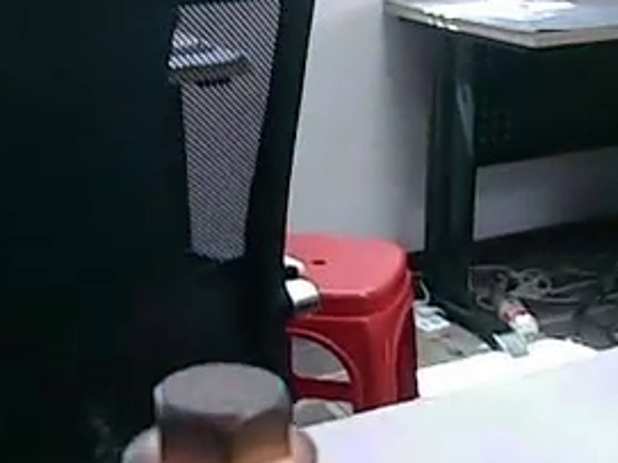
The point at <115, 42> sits 73.1 cm from the camera.
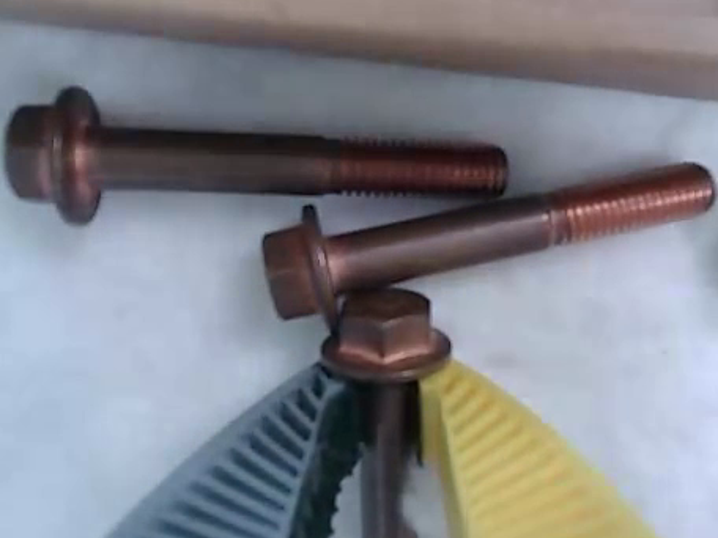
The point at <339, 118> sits 12.9 cm from the camera.
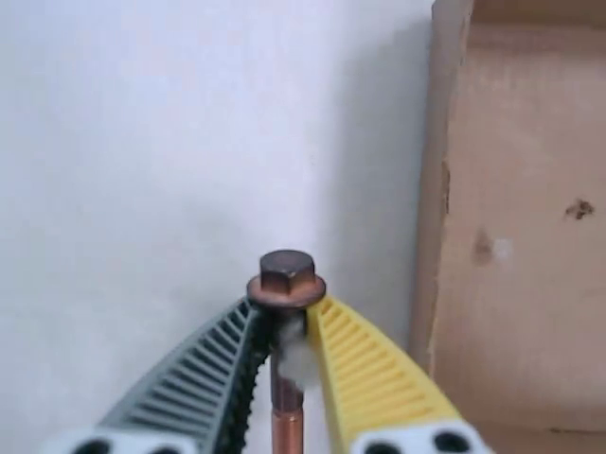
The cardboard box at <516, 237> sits 14.2 cm from the camera.
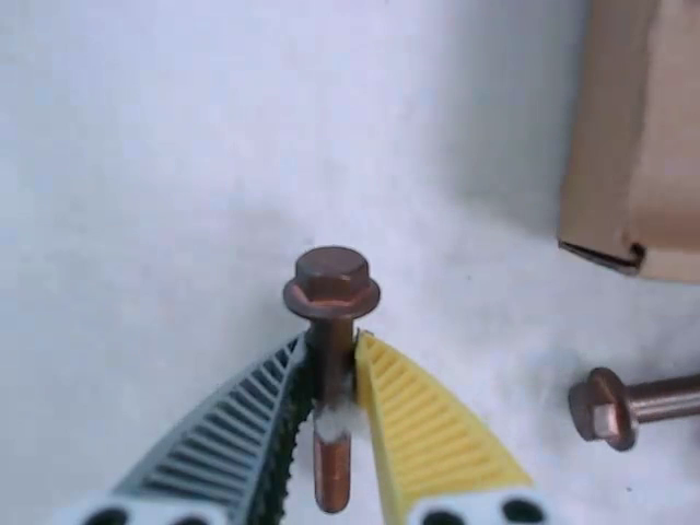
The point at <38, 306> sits 13.9 cm from the camera.
